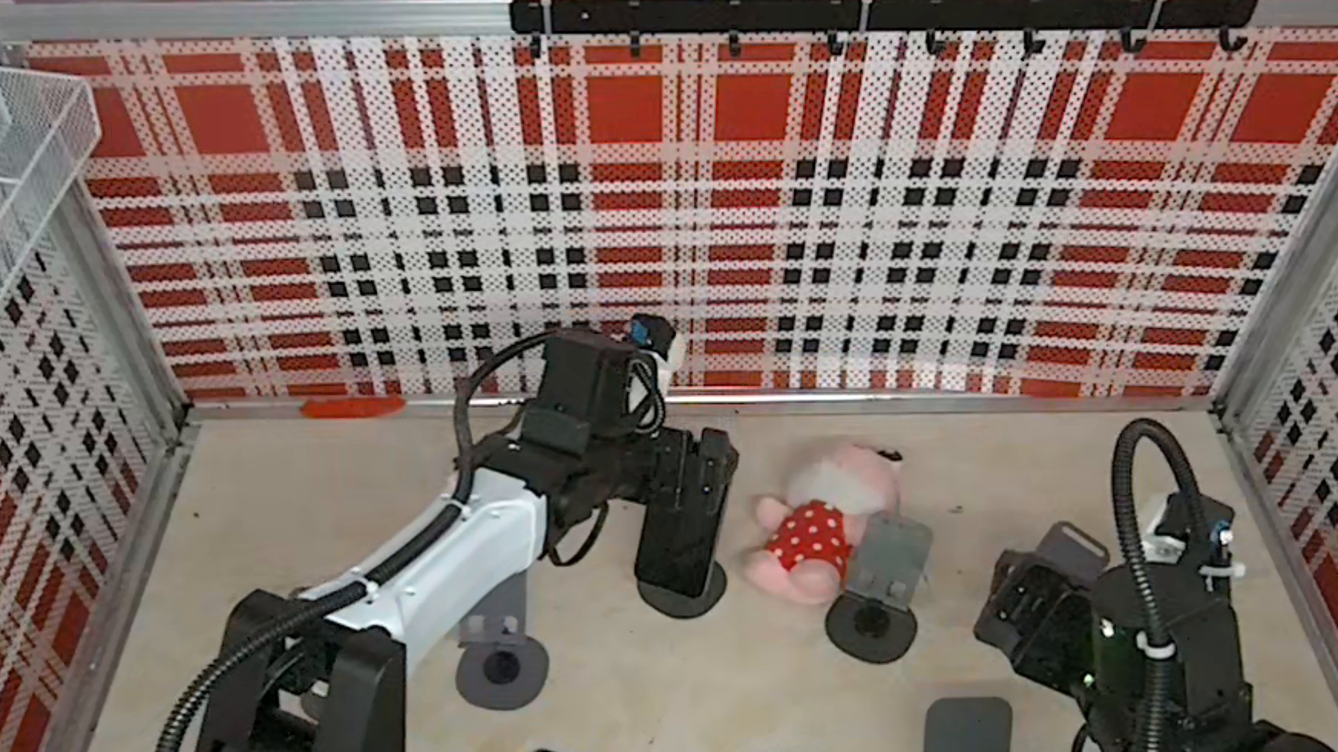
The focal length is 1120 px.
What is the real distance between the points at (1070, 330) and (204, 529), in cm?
93.3
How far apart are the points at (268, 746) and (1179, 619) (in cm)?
45.8
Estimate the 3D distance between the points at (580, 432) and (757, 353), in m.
0.54
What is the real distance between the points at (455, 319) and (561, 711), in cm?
46.1
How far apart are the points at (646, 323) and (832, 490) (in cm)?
31.0
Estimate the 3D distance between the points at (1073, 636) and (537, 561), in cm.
33.7
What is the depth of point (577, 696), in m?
1.01
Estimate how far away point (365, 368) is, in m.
1.25
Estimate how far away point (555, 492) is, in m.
0.71
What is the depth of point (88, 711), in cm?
102.2
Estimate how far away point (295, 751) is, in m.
0.57
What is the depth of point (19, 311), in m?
1.01
